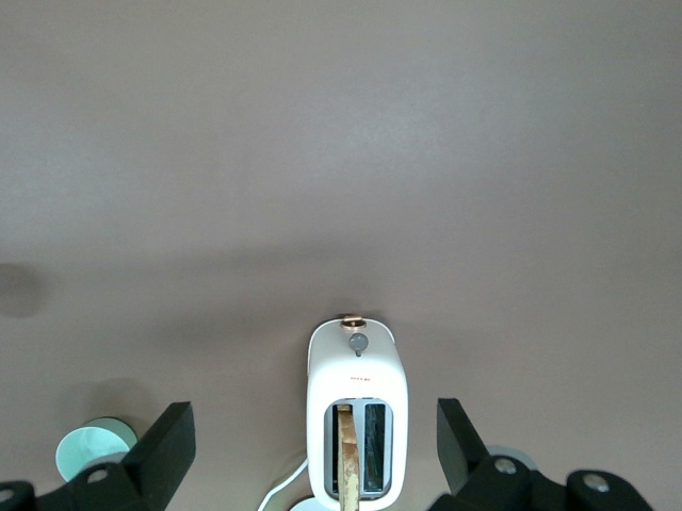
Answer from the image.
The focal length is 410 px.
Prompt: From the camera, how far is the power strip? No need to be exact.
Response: I'd need a view that shows the power strip, and this one doesn't.

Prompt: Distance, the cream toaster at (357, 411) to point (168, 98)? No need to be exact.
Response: 51 cm

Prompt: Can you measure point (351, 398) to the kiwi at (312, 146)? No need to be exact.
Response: I can't find the kiwi in this picture.

